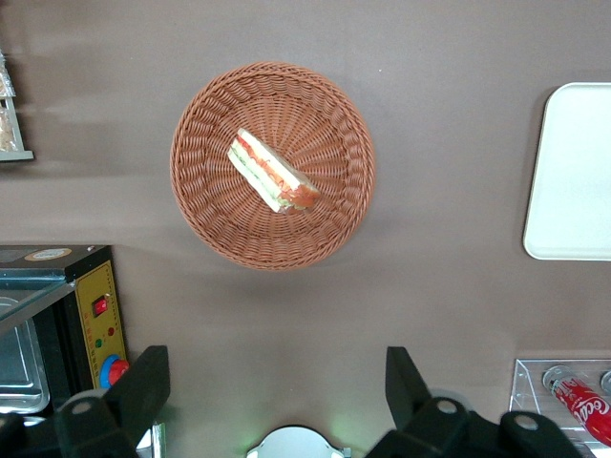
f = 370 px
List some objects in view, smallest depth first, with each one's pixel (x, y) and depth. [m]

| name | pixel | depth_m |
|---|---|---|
| plastic wrapped food | [284, 188] | 0.462 |
| black yellow toaster oven | [61, 326] | 0.517 |
| brown wicker basket | [296, 111] | 0.542 |
| red soda bottle | [589, 408] | 0.559 |
| white tray | [569, 217] | 0.573 |

